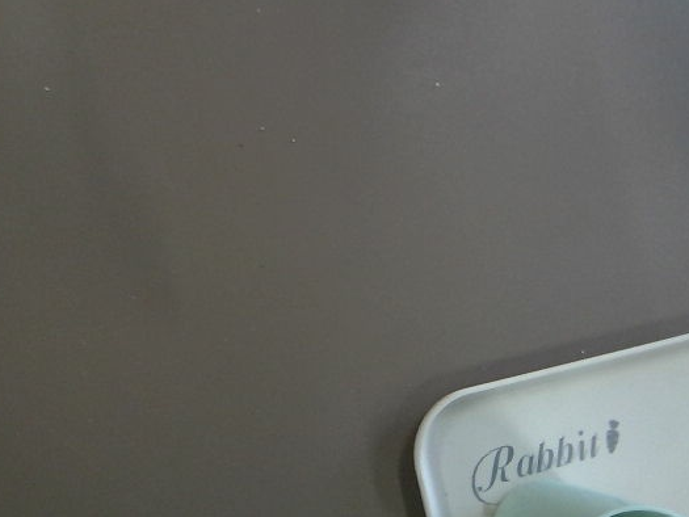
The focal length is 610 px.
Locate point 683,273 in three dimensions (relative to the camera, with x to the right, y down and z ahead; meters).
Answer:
(0.191, 0.008, 0.354)

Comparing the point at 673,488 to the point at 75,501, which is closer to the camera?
the point at 75,501

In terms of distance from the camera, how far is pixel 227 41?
1.046 feet

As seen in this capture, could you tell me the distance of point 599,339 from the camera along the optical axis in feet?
1.119

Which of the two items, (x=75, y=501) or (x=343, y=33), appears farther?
(x=343, y=33)

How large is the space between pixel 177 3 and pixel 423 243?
18.2 cm

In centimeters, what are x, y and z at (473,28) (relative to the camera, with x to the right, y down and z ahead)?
(7.3, -13.0, 34.4)

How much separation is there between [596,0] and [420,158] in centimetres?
14.7

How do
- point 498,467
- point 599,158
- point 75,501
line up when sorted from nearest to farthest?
point 75,501 < point 498,467 < point 599,158

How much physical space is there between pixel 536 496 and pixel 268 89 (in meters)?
0.246

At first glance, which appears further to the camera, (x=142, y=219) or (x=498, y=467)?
(x=498, y=467)

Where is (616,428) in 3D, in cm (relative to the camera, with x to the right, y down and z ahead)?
(14.6, 9.1, 33.7)

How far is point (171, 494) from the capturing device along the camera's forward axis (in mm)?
296

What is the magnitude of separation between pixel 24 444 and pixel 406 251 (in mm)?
210

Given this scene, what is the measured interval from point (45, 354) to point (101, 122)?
0.388 feet

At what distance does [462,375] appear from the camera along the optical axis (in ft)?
1.069

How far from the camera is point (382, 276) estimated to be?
12.71 inches

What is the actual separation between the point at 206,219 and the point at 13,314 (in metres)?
0.103

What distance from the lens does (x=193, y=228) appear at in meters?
0.308

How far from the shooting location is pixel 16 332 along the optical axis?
28.9cm

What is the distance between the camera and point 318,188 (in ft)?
1.053

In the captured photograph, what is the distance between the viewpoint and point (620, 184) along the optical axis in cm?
35.2

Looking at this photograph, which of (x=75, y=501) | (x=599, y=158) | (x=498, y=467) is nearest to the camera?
(x=75, y=501)
